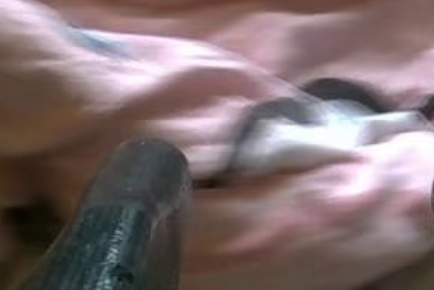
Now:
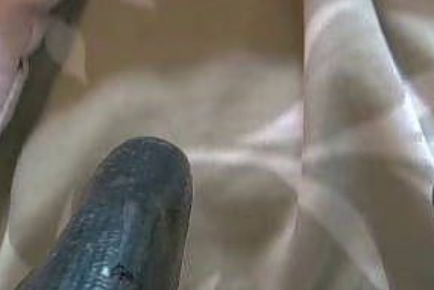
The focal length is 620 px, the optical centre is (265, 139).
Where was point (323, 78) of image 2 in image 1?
out of view
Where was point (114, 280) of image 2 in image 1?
on the gripper
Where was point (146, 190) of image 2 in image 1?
on the gripper
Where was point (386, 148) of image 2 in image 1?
out of view
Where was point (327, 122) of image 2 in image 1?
out of view
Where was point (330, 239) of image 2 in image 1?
out of view
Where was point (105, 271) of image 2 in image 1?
on the gripper
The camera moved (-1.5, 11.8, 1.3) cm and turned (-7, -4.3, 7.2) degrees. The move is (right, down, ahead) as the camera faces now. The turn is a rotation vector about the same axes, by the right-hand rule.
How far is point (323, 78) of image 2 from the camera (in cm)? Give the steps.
In image 1: out of view, so can't triangulate
Depth ≈ 19.9 cm
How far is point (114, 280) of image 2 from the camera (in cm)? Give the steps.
In image 1: it moves with the camera, so can't triangulate
Depth ≈ 6.2 cm
